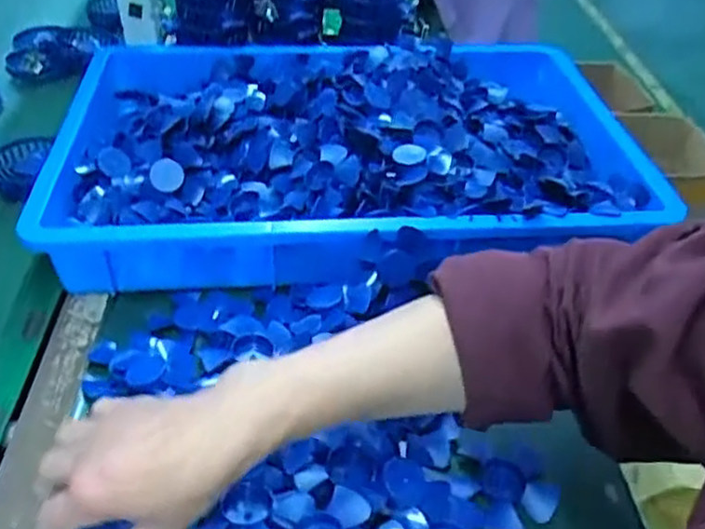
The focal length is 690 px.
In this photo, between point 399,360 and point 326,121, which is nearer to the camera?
point 399,360

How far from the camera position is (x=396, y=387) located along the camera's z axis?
0.40 metres

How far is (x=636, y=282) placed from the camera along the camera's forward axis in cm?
34.8

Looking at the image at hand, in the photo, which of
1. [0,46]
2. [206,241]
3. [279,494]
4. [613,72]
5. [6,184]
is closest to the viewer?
[279,494]

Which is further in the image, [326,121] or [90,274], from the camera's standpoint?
[326,121]

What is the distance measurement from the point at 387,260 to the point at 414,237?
0.098 feet

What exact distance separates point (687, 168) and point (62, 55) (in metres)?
1.72

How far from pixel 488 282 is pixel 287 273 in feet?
0.81

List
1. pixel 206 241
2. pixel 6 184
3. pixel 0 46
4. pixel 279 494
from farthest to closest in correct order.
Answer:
pixel 0 46, pixel 6 184, pixel 206 241, pixel 279 494

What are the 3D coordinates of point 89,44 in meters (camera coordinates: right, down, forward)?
(-0.394, -0.331, 1.030)

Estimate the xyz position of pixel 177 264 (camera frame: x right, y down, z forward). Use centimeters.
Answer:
(-15.0, 0.0, 59.2)

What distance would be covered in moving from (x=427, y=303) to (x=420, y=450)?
145 mm

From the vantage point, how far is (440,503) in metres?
0.46

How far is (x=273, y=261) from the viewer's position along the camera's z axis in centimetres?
59.9

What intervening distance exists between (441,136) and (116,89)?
0.41 meters

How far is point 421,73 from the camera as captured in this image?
2.709 feet

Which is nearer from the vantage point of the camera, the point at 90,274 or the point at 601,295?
the point at 601,295

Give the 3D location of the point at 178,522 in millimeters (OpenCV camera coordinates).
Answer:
(-94, 139, 374)

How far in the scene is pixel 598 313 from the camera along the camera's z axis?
0.35m

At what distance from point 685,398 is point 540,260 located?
11.8cm

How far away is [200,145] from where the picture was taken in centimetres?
72.6

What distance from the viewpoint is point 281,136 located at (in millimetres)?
723

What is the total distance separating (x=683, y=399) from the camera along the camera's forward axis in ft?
1.07
